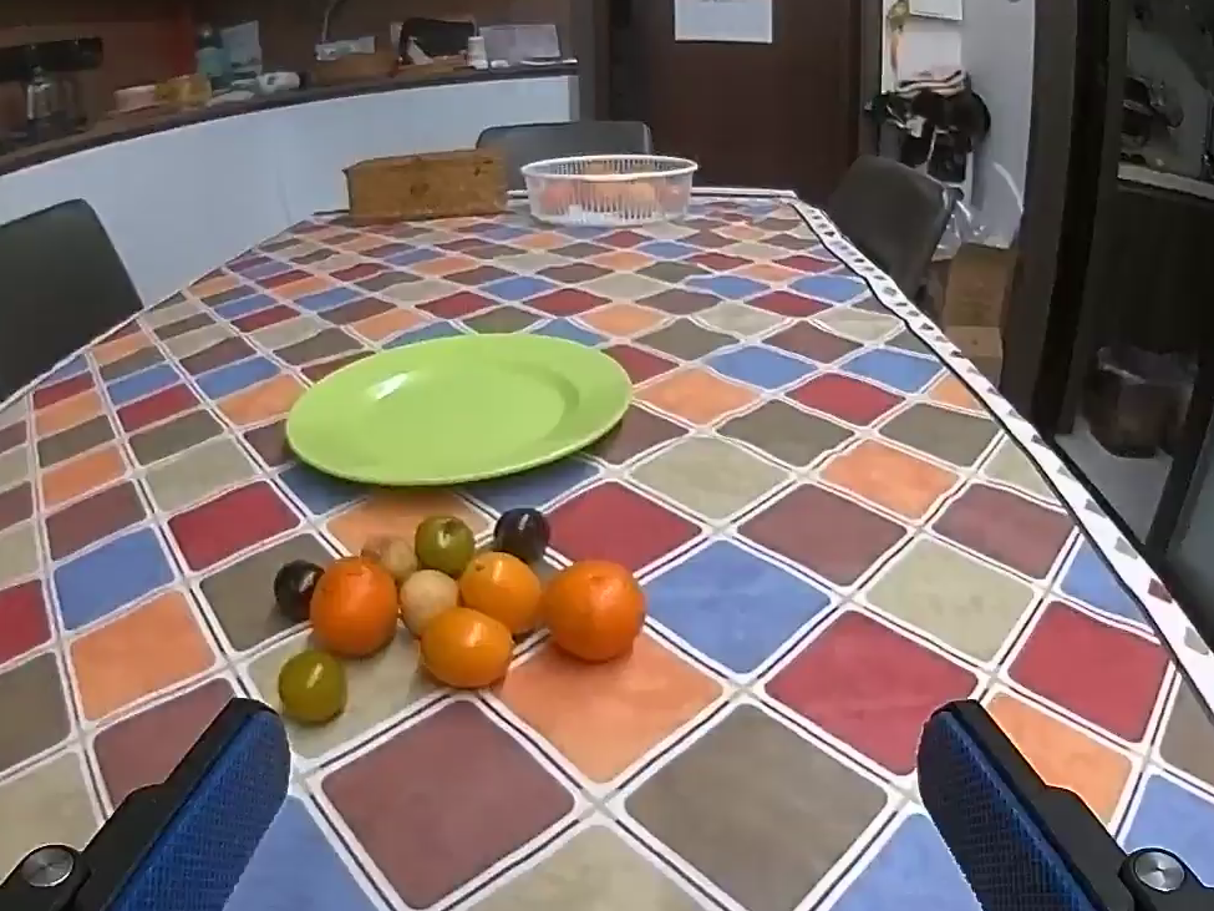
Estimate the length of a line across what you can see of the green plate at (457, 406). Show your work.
True span ≈ 21.6 cm
Edge pixels: (286, 434), (630, 385)
Apparent span = √((630 − 286)² + (434 − 385)²) = 347 px
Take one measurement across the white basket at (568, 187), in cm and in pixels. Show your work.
True span ≈ 23.2 cm
Edge pixels: (527, 190), (690, 190)
Apparent span = 690 − 527 = 163 px
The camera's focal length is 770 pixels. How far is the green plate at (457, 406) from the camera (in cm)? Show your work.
Depth = focal length × true span / apparent span = 770 × 21.6 / 347 = 47.9 cm
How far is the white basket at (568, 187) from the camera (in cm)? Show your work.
Depth = focal length × true span / apparent span = 770 × 23.2 / 163 = 109.6 cm
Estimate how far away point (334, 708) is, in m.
0.26
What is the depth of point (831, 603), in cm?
32.1
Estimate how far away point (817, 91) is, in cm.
232.3
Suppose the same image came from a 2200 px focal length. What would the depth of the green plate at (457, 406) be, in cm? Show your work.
Depth = focal length × true span / apparent span = 2200 × 21.6 / 347 = 136.9 cm
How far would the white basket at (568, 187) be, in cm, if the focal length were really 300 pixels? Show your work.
Depth = focal length × true span / apparent span = 300 × 23.2 / 163 = 42.7 cm
